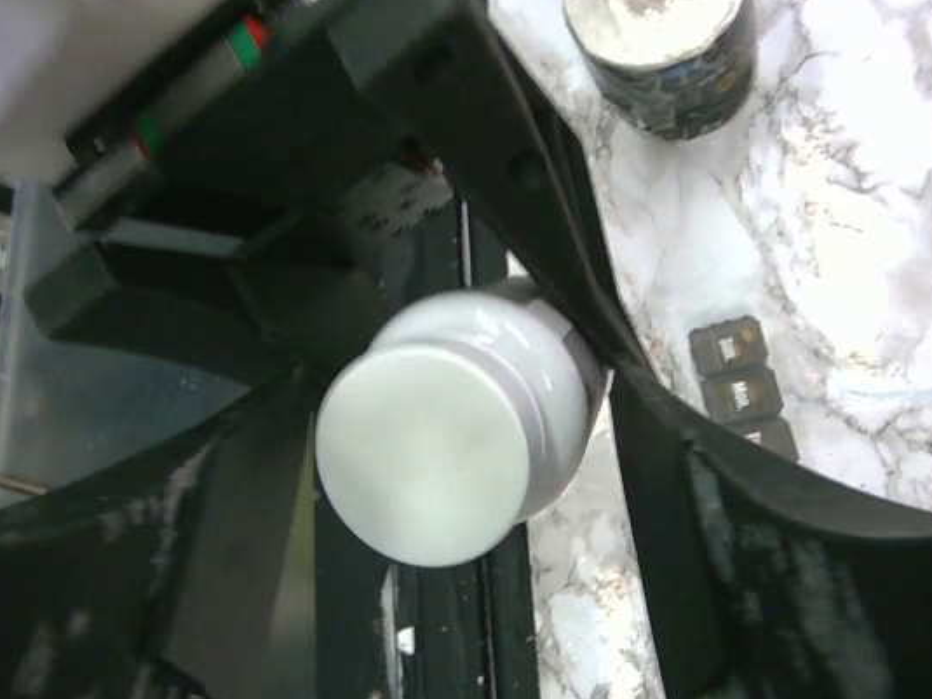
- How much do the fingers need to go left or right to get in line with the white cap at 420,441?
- 0.5 centimeters left
